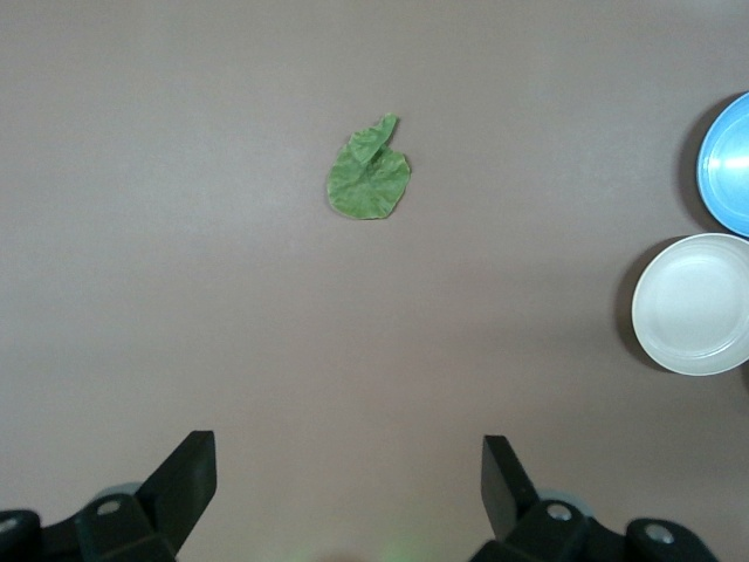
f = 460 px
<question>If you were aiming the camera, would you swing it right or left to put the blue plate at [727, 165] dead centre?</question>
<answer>right</answer>
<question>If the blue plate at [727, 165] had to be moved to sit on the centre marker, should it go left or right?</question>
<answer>left</answer>
